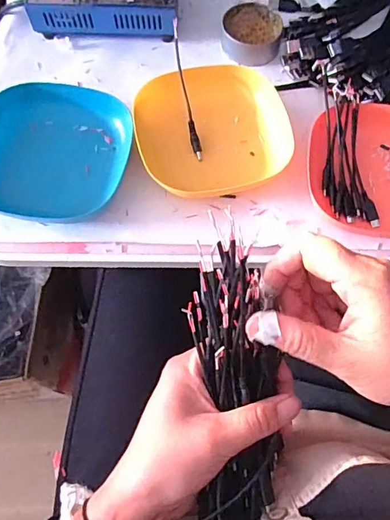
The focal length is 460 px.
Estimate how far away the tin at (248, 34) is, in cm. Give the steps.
Opposite edges: (252, 2), (252, 67)
Physical size ≈ 6.9 cm
Apparent size = 67 − 2 = 65 px
Depth = focal length × physical size / apparent size = 460 × 6.9 / 65 = 48.8 cm
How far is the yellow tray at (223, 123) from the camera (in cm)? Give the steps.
Opposite edges: (134, 132), (293, 132)
Physical size ≈ 15.2 cm
Apparent size = 293 − 134 = 159 px
Depth = focal length × physical size / apparent size = 460 × 15.2 / 159 = 44.0 cm
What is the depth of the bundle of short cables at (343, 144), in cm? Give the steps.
Opposite edges: (324, 64), (351, 223)
Physical size ≈ 15.3 cm
Apparent size = √((351 − 324)² + (223 − 64)²) = 161 px
Depth = focal length × physical size / apparent size = 460 × 15.3 / 161 = 43.7 cm
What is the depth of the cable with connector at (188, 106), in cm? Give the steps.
Opposite edges: (172, 23), (199, 160)
Physical size ≈ 13.6 cm
Apparent size = √((199 − 172)² + (160 − 23)²) = 140 px
Depth = focal length × physical size / apparent size = 460 × 13.6 / 140 = 44.7 cm
